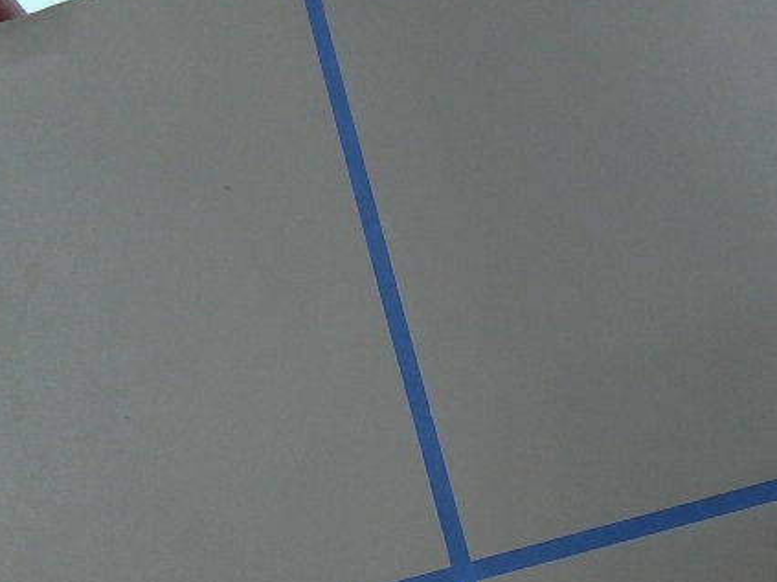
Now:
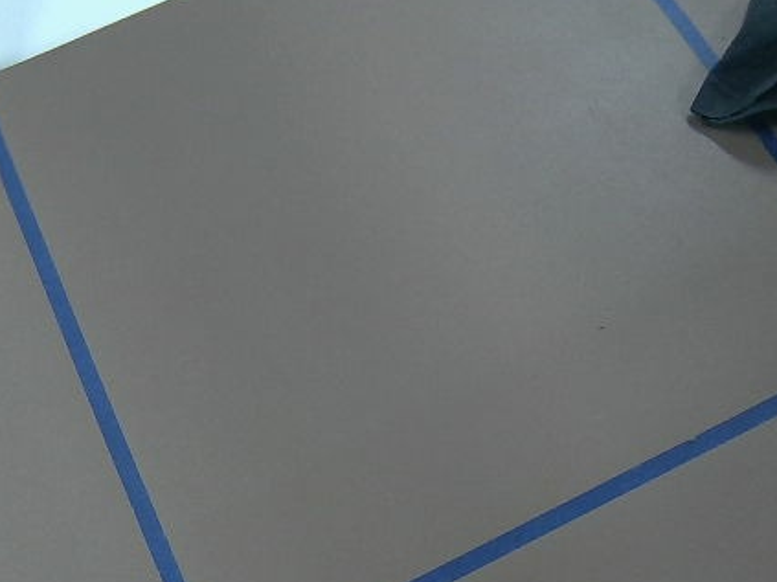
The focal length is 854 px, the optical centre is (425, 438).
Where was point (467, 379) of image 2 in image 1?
[764, 312]
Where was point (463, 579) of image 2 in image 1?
[727, 516]
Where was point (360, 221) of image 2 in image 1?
[676, 125]
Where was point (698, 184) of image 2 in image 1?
out of view
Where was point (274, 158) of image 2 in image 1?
[594, 44]
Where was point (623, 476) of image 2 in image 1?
out of view
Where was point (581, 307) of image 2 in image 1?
out of view
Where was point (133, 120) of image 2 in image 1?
out of view
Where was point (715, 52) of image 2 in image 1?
out of view
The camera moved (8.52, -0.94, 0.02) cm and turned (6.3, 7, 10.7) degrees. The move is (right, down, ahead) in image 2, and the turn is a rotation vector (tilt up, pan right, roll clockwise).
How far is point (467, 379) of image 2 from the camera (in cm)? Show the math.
Match in image 1: (764, 312)
Lens distortion: small
Without the rotation = (764, 312) rotated by (-6.3, -7, -10.7) degrees = (626, 361)
Shift in x = 626 − 467 = 159 px
Pixels from centre = 626 − 425 = 201 px
Depth = (focal length × move right − pixels from centre × move ahead) / shift = (854 × 8.52 − 201 × 0.02) / 159 = (7276.08 − 4.02) / 159 = 7272.06 / 159 = 45.7 cm
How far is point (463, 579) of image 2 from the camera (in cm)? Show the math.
Match in image 1: (727, 516)
Lens distortion: small
Without the rotation = (727, 516) rotated by (-6.3, -7, -10.7) degrees = (635, 560)
Shift in x = 635 − 463 = 172 px
Pixels from centre = 635 − 425 = 210 px
Depth = (focal length × move right − pixels from centre × move ahead) / shift = (854 × 8.52 − 210 × 0.02) / 172 = (7276.08 − 4.2) / 172 = 7271.88 / 172 = 42.3 cm
